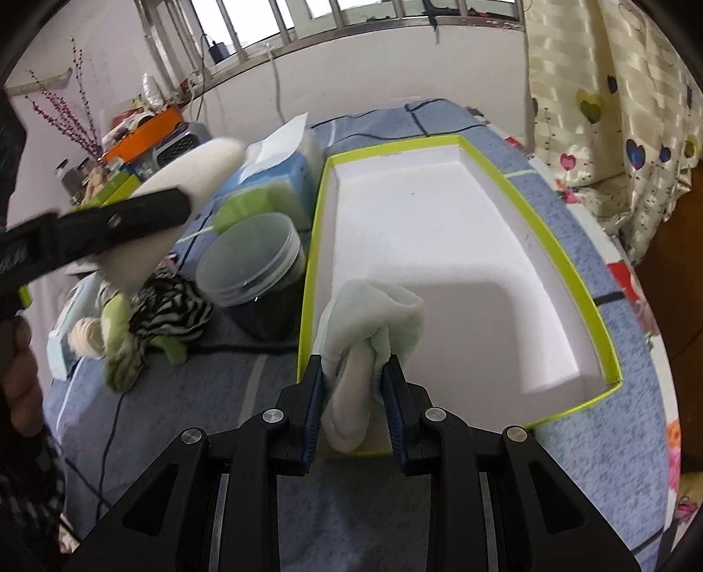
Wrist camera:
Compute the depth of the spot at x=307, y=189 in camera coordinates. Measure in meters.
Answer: Maybe 0.235m.
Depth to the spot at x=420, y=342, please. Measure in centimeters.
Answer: It's about 14.7cm away.
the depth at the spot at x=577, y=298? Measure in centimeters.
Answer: Close to 11.2cm.
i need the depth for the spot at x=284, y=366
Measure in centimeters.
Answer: About 15.9cm from the camera.
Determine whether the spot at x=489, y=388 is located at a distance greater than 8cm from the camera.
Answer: yes
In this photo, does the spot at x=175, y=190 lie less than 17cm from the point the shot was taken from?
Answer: yes
